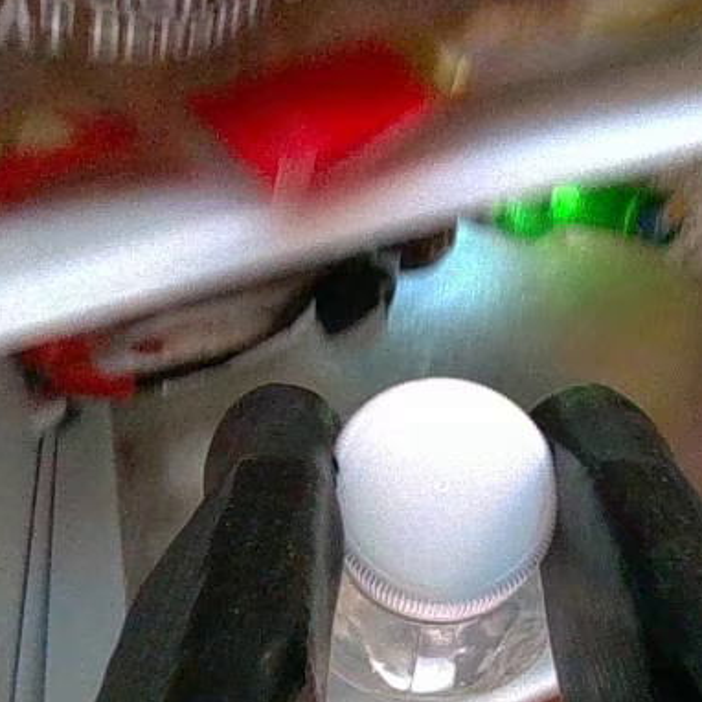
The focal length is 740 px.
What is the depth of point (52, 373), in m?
0.35
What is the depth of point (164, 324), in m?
0.36
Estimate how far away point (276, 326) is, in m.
0.38
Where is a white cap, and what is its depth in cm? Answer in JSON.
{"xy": [445, 471], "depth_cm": 8.8}
